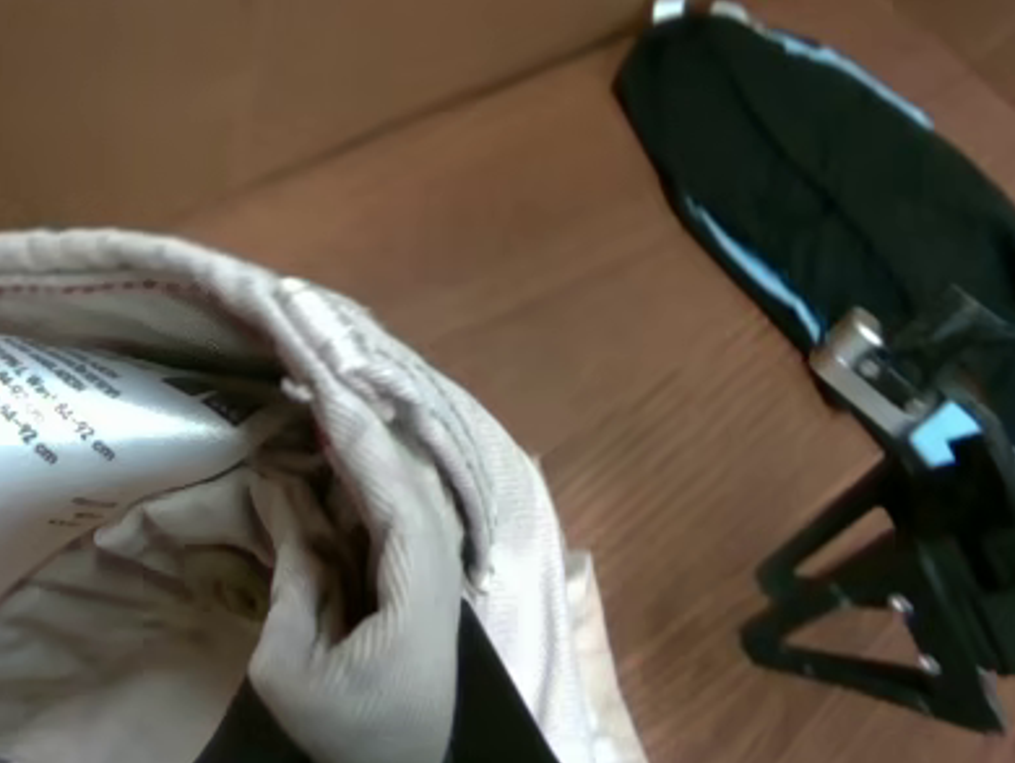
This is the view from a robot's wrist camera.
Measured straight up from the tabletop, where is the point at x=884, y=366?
It's 245mm up.
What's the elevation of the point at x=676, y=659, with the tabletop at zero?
Its height is 0mm.
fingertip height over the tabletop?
The tips are 371mm up.
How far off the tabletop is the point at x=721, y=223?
It's 16mm up.
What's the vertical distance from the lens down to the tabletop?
It's 470mm up.
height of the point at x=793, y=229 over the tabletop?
Its height is 30mm.
